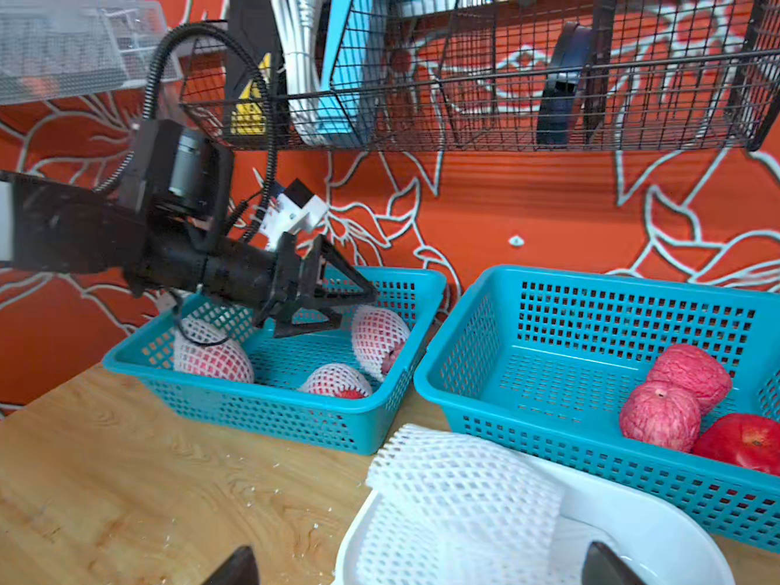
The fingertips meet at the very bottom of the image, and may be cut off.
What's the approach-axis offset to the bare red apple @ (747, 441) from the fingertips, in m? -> 0.192 m
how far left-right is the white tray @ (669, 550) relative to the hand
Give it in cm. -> right: 18.1 cm
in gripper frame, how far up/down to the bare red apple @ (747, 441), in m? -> down: 0.123 m
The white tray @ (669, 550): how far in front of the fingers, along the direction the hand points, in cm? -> 13.3 cm
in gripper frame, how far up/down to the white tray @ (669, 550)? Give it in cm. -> down: 17.0 cm
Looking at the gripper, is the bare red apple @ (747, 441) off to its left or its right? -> right
